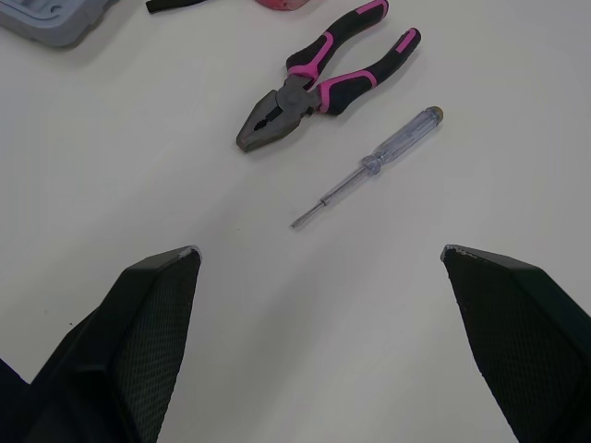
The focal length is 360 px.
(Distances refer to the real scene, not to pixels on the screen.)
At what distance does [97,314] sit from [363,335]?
6.59 inches

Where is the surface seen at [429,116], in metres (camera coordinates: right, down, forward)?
(0.090, -0.072, 0.238)

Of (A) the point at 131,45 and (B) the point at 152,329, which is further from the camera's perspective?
(A) the point at 131,45

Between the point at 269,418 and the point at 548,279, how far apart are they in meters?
0.158

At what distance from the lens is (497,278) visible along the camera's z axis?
77 mm

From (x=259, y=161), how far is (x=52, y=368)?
17.8cm

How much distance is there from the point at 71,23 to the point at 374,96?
190 millimetres

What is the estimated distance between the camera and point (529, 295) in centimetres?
6.7

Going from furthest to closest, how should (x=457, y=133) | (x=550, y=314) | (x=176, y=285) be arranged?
(x=457, y=133) → (x=176, y=285) → (x=550, y=314)

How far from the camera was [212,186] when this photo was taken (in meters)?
0.213

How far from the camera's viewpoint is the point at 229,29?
0.242 metres

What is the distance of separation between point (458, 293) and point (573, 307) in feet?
0.105

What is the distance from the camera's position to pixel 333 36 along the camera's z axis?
0.235 m

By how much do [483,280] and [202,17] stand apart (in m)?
0.243

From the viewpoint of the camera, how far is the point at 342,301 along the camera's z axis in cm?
20.9

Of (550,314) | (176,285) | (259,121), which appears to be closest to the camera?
(550,314)

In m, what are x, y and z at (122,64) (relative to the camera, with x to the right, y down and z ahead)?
(-0.107, -0.100, 0.222)

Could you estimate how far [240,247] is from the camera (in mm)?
207

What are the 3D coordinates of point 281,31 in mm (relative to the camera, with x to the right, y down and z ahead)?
(-9, -134, 248)

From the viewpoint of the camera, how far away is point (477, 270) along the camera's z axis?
8.5 centimetres

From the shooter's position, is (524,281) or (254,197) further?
(254,197)

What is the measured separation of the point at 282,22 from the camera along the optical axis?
0.821 ft
